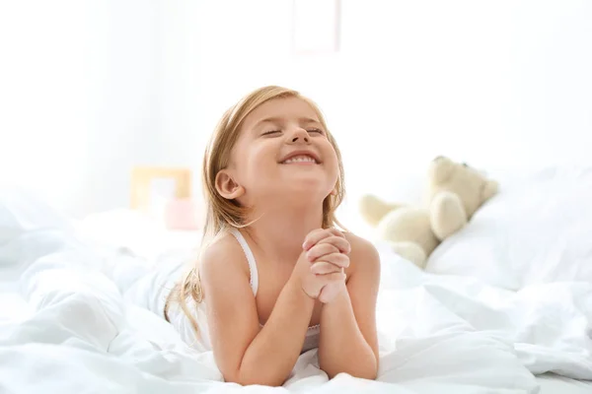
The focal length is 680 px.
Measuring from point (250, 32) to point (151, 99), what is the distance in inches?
32.1

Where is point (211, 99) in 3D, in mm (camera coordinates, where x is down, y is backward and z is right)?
(-519, -3609, -450)

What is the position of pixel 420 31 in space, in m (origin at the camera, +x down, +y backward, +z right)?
(-0.64, -2.59, 0.48)

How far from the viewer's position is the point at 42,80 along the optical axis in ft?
10.7

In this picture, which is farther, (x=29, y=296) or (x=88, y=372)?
(x=29, y=296)

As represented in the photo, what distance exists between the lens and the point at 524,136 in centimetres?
225

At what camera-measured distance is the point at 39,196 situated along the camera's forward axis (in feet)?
5.62

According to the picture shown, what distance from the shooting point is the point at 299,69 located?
3082 millimetres

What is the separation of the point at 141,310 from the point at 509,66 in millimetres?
1546

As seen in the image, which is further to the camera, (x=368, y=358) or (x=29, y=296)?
(x=29, y=296)

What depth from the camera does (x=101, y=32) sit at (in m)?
3.57

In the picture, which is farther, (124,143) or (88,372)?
(124,143)

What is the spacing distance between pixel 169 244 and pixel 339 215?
0.65 meters

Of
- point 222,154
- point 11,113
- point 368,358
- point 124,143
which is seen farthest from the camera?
point 124,143

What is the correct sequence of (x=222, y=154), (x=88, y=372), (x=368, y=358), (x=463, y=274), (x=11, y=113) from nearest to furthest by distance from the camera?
1. (x=88, y=372)
2. (x=368, y=358)
3. (x=222, y=154)
4. (x=463, y=274)
5. (x=11, y=113)

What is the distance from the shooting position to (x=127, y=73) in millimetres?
3721

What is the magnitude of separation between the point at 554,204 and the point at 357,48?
1.31 m

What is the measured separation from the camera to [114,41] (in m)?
3.65

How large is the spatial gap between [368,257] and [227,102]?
2539 millimetres

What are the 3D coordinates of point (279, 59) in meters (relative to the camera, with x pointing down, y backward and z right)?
(-0.65, -3.19, -0.08)

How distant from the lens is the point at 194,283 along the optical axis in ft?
3.87

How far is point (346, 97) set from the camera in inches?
114

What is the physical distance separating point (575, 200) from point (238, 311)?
1.12 meters
